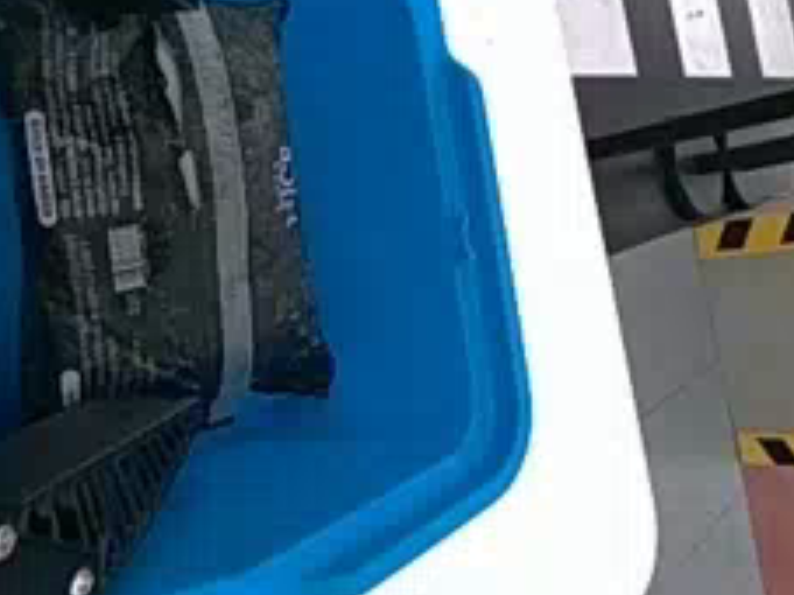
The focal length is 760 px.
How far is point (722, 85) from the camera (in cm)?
260.0
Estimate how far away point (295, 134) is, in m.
0.238
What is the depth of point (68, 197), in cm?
16.0
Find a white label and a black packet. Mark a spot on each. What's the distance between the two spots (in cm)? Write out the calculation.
White label: at (36, 124), depth ≈ 15.9 cm
Black packet: at (141, 96), depth ≈ 17.0 cm
Offset across the image ≈ 1.9 cm
Depth offset = 17.0 - 15.9 = 1.1 cm
Total distance = √(offset across the image² + depth offset²) = √(1.9² + 1.1²) = 2.2 cm
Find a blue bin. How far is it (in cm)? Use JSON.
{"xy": [323, 491], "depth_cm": 18.5}
